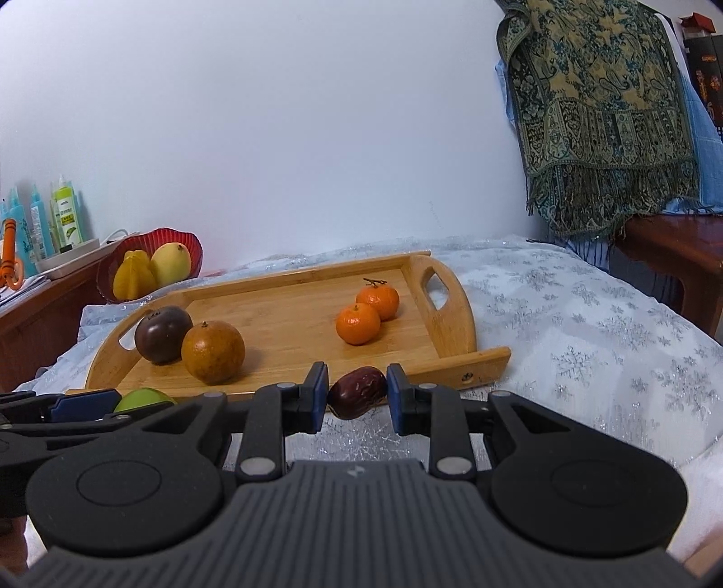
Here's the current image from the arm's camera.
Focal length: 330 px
Camera-to-spot at [95, 204] range?
694 mm
If I drew a straight line from the spot at [368, 507] to the spot at [508, 144], how long would it be?
796 mm
what's the real distance the spot at [309, 299] to the spot at [466, 457]
342 mm
Depth estimate for the spot at [466, 457], please.
60 mm
does the camera sit more than 300 mm from the spot at [401, 442]
No
How far into the scene is the spot at [508, 144], counting from the camera?
667 mm
The spot at [401, 442] is how far from the spot at [228, 104]?
740 mm
ok so the spot at [228, 104] and the spot at [309, 299], which one is further away from the camera in this shot
The spot at [228, 104]
